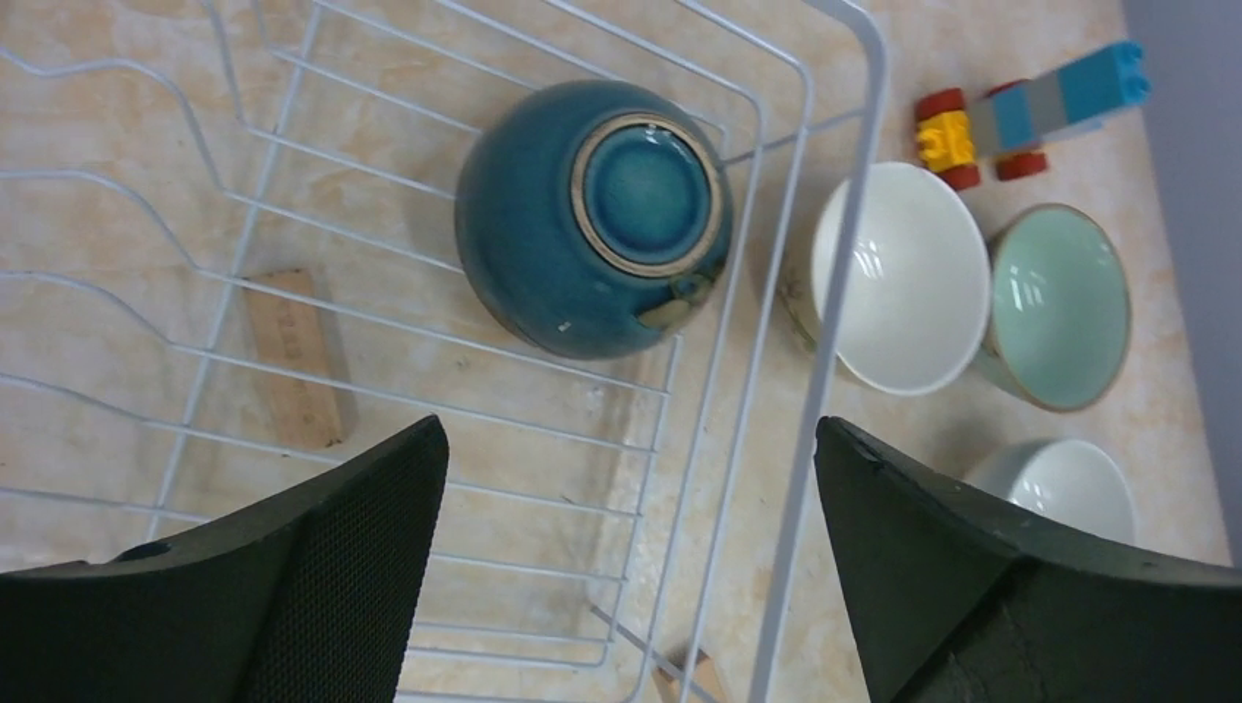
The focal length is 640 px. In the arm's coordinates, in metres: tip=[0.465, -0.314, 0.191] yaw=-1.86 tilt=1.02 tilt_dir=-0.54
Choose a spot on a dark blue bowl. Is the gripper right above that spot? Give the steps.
Dark blue bowl: at (586, 235)
Going straight down, the gripper lands at: (500, 424)
Offset right in the picture ≈ 0.011 m
Offset up in the picture ≈ 0.068 m
Picture right, in the arm's axes = (cos(yaw), sin(yaw)) = (cos(-1.86), sin(-1.86)) = (-0.285, -0.958)
Picture up, in the arm's axes = (-sin(yaw), cos(yaw)) = (0.958, -0.285)
Move = offset right × picture right + offset up × picture up = 0.011 × (-0.285, -0.958) + 0.068 × (0.958, -0.285) = (0.062, -0.030) m
Goal = tip + move = (0.465, -0.314) + (0.062, -0.030) = (0.527, -0.344) m
Length of the move = √(0.062² + (-0.030)²) = 0.069 m
Lined up (within 0.02 m)? 0.069 ≥ 0.02, so no
